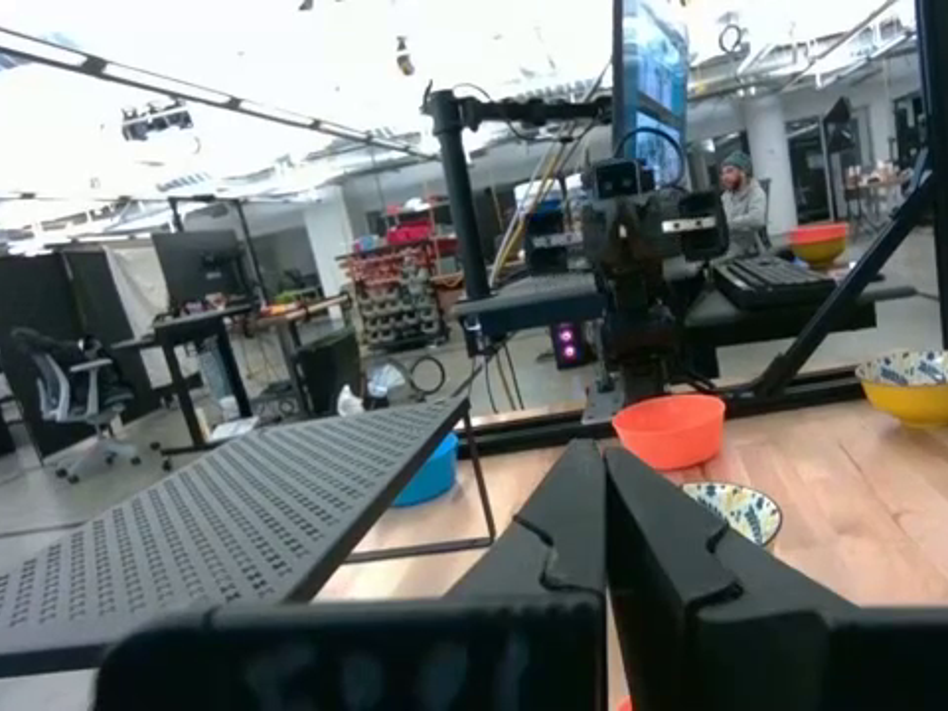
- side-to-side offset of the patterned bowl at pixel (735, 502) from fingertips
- Right by 11.3 cm
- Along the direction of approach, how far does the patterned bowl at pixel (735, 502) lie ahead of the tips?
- Approx. 27.5 cm
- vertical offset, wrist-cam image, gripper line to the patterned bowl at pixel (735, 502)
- Down by 18.1 cm
